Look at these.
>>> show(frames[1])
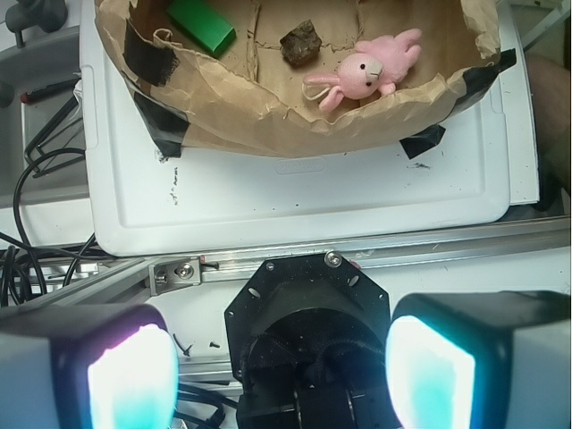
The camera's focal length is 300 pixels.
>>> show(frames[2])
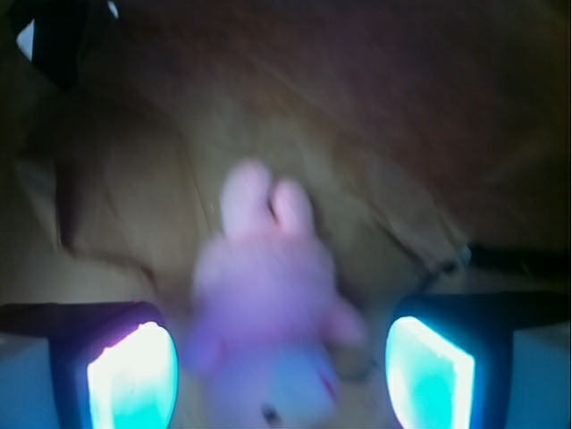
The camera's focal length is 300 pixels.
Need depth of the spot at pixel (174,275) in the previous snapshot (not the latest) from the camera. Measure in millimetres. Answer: 286 mm.
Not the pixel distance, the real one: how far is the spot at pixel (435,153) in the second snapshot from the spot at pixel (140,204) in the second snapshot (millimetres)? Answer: 106 mm.
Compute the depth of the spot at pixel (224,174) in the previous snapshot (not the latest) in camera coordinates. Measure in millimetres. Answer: 292 mm.
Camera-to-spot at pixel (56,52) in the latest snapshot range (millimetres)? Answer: 99 mm.
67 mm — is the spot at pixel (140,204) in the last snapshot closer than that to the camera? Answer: No.
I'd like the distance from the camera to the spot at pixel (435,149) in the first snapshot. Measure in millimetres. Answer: 288 mm.
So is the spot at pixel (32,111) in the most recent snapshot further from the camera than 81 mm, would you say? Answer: Yes.
